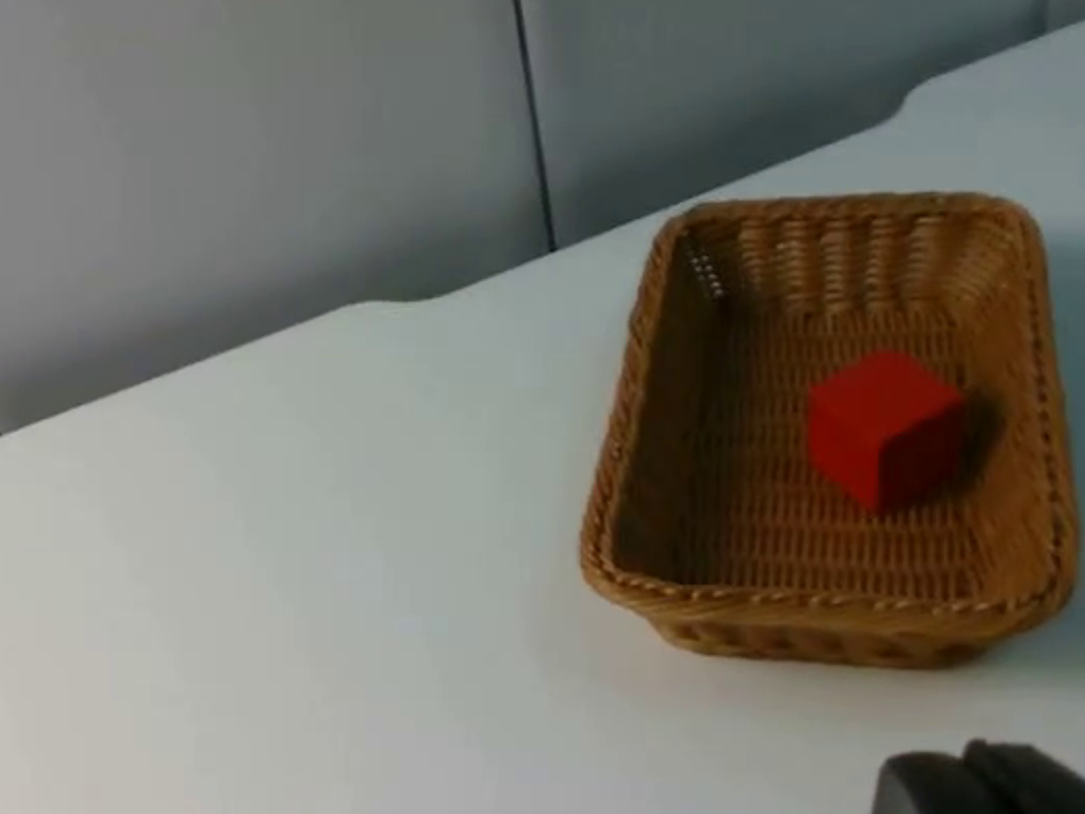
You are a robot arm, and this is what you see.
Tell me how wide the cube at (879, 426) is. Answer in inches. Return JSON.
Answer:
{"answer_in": 3}
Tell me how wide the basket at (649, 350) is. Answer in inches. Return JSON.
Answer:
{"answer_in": 8}
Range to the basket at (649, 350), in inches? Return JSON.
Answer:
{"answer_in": 25}
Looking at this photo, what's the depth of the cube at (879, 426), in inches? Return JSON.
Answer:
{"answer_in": 23}
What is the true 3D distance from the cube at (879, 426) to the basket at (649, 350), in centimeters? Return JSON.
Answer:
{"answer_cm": 12}
